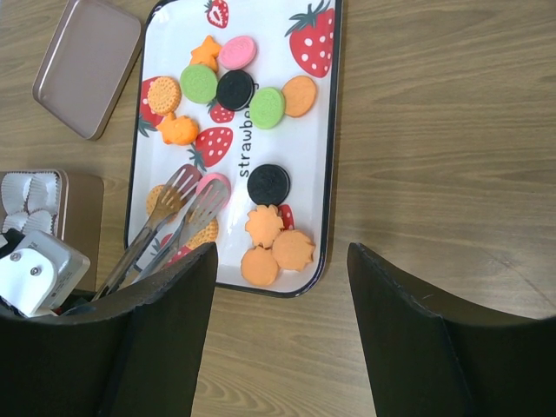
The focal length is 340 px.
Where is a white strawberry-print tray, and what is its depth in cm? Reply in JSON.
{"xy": [294, 32], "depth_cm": 36.7}
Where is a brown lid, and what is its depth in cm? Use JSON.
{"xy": [93, 49], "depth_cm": 50.9}
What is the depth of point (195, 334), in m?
0.111
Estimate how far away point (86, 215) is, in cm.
45.5
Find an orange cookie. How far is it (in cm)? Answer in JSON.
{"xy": [265, 225], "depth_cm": 34.9}
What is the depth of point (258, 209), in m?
0.353
